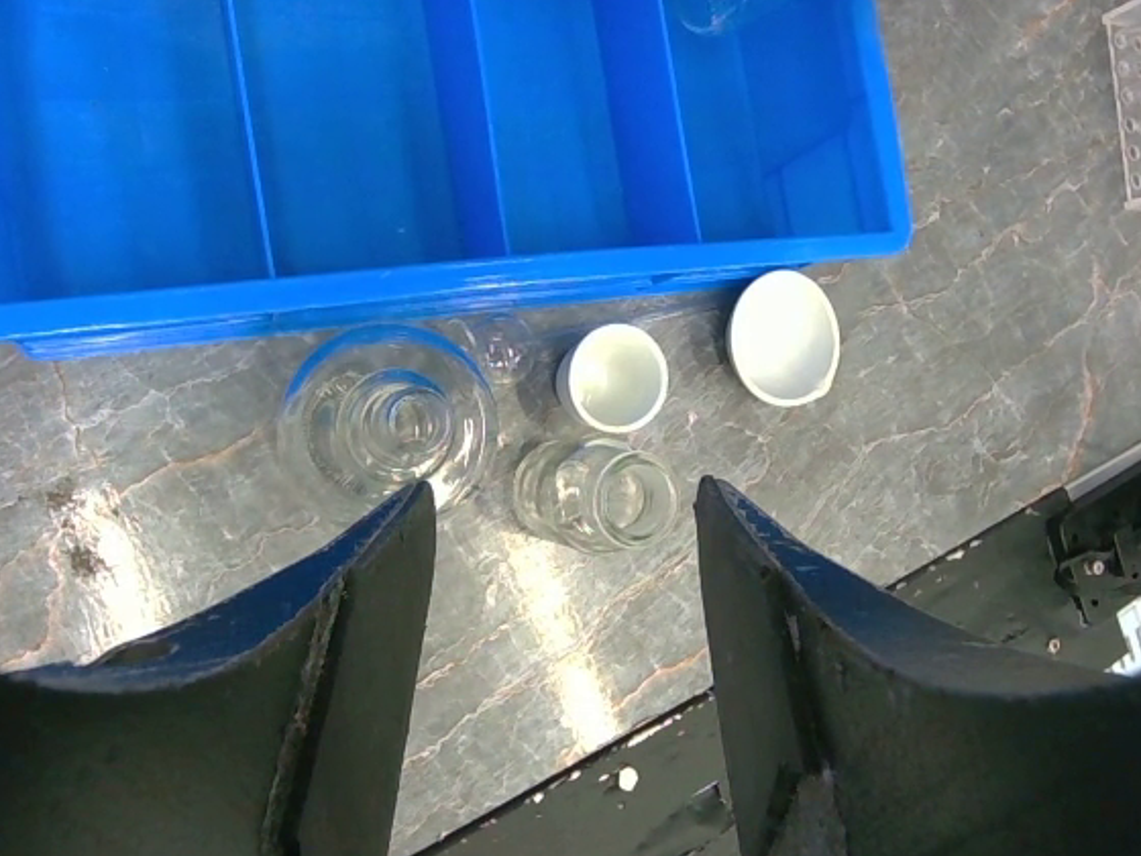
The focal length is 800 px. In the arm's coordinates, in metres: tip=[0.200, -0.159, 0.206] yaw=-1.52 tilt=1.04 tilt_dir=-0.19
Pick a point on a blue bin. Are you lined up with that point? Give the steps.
Blue bin: at (202, 119)
Where the gripper would land if lowered straight down: (394, 491)
Gap right in the image: about -0.080 m
Gap up in the image: about 0.146 m
Image right, in the arm's axes = (cos(yaw), sin(yaw)) = (cos(-1.52), sin(-1.52)) = (0.051, -0.999)
Image up, in the arm's axes = (-sin(yaw), cos(yaw)) = (0.999, 0.051)
Move = gap right * image right + gap up * image up = -0.080 * (0.051, -0.999) + 0.146 * (0.999, 0.051) = (0.142, 0.087) m
New position = tip + move = (0.200, -0.159) + (0.142, 0.087) = (0.342, -0.072) m
Distance to move = sqrt(0.142^2 + 0.087^2) = 0.167 m
Lined up (within 0.02 m)? 0.167 >= 0.02, so no
